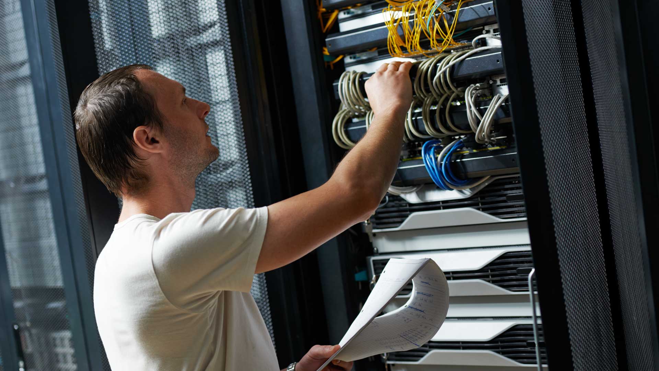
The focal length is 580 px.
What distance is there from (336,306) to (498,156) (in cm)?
64

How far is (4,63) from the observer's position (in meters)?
1.43

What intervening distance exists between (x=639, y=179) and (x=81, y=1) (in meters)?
1.13

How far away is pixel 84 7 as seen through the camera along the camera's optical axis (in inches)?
49.6

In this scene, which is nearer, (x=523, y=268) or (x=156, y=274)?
(x=156, y=274)

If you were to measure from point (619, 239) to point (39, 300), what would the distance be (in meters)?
1.35

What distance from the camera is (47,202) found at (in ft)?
4.58

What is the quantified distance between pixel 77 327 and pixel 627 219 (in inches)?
46.0

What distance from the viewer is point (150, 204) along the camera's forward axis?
3.50 feet

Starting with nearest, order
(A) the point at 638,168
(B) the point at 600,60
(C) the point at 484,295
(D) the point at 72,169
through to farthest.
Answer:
(A) the point at 638,168 < (B) the point at 600,60 < (D) the point at 72,169 < (C) the point at 484,295

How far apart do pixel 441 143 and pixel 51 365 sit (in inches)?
45.9

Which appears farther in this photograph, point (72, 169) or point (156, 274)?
point (72, 169)

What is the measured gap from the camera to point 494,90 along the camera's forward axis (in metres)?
1.40

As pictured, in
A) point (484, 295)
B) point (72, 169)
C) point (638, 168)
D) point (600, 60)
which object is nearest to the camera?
point (638, 168)

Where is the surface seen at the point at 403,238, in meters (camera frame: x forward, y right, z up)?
(1.60, 0.20, -0.14)

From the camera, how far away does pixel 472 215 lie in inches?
58.3

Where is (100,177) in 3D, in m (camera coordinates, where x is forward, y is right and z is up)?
(1.14, -0.45, 0.02)

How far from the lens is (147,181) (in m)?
1.08

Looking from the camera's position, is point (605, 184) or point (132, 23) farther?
point (132, 23)

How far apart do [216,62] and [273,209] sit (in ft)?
2.56

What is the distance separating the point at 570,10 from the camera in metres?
1.01

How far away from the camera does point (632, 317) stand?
0.98 m

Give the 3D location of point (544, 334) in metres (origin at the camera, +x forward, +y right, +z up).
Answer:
(0.84, 0.31, -0.21)
